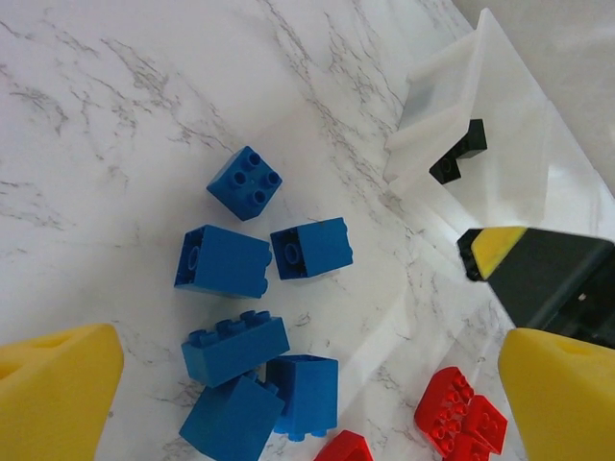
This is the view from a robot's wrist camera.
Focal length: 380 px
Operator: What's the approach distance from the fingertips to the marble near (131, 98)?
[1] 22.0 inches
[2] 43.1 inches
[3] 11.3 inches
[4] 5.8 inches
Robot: 4
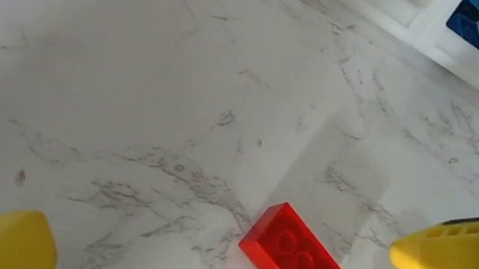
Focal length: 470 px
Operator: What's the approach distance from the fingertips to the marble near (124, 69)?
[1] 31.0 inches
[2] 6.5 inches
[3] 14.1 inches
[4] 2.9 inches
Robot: 2
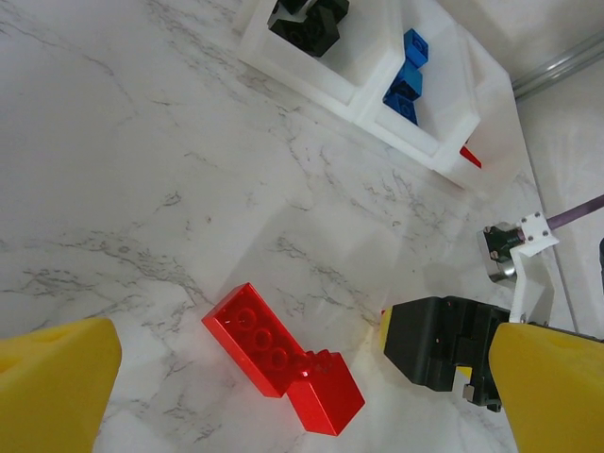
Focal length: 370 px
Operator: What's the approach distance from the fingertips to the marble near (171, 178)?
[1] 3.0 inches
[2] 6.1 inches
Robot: 2
